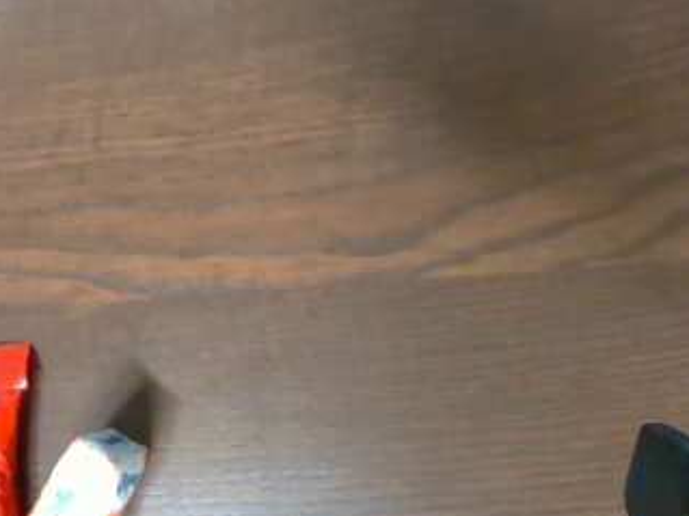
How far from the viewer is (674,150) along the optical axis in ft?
1.185

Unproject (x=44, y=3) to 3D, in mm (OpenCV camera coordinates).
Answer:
(-176, -150, 388)

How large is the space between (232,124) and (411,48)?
0.103 metres

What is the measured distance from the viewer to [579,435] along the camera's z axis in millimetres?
340

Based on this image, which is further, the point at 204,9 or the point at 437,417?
the point at 204,9

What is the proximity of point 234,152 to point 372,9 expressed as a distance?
108mm

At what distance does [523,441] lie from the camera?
1.116 ft

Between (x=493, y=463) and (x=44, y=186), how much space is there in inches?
10.70

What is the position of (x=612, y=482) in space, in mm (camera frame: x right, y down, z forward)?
(120, 102, 336)

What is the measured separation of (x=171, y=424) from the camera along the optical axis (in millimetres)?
346

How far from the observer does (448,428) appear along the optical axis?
1.122ft

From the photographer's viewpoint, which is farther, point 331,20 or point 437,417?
point 331,20

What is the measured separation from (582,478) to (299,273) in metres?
0.162

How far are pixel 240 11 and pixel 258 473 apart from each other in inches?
9.69

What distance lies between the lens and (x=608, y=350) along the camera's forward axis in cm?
34.6

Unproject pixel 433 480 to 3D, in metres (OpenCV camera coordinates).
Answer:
(0.040, 0.104, 0.338)

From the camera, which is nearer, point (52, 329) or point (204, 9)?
point (52, 329)

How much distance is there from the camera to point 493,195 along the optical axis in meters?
0.360

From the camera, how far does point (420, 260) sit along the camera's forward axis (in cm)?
35.6

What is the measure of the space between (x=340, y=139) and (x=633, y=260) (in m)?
0.154

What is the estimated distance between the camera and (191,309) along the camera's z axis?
1.167ft
